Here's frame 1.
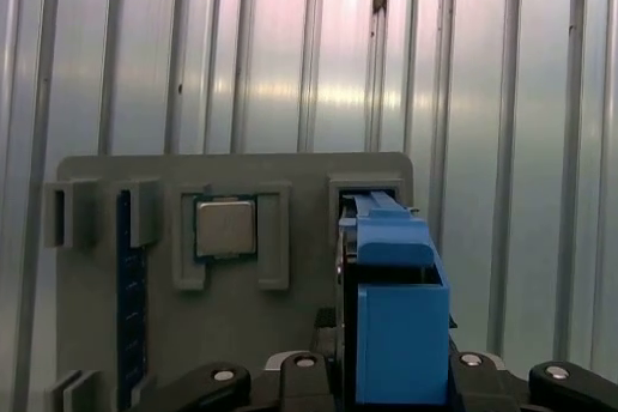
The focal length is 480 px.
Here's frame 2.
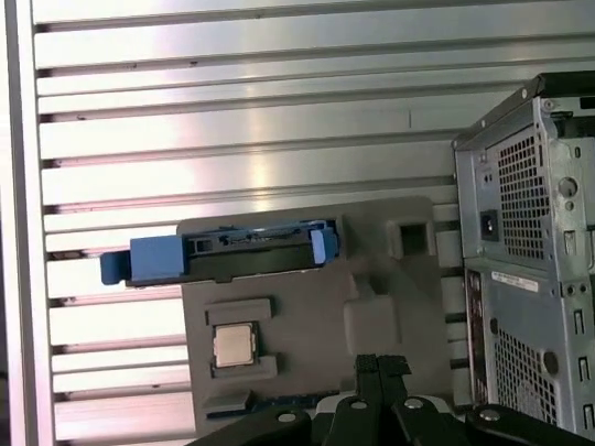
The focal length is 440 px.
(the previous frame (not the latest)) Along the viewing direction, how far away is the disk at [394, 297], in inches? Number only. 4.5
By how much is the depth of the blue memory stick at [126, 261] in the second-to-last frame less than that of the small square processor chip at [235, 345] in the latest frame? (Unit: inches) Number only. 4.0
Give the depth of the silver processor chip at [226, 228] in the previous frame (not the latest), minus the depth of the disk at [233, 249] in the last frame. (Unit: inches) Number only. 1.7
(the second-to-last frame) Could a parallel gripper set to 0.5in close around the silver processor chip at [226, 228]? Nope
